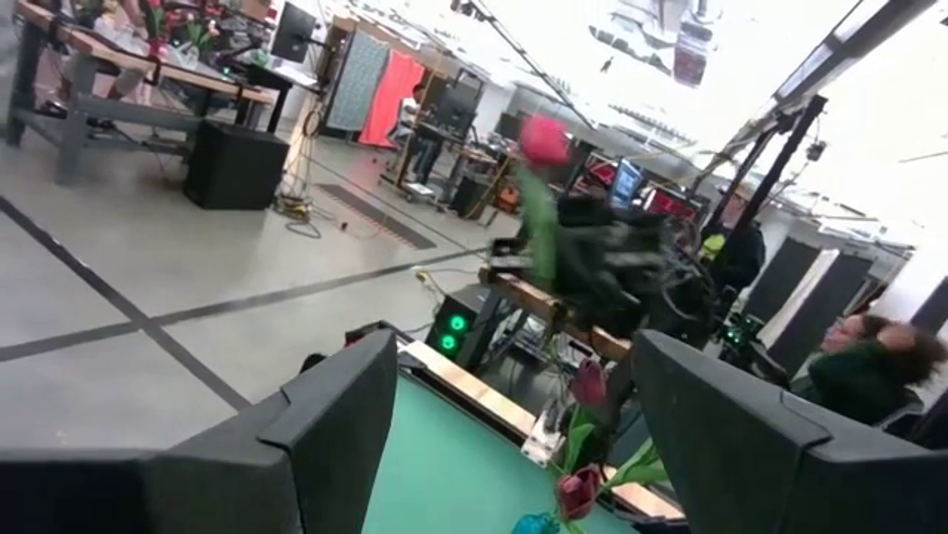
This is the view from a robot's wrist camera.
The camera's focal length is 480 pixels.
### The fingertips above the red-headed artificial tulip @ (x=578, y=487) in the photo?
yes

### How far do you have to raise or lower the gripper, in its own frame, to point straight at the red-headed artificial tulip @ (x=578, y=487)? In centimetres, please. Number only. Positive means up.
-24.2

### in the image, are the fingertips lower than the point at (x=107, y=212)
yes

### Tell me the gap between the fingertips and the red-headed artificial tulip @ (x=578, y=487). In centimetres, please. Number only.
32.7

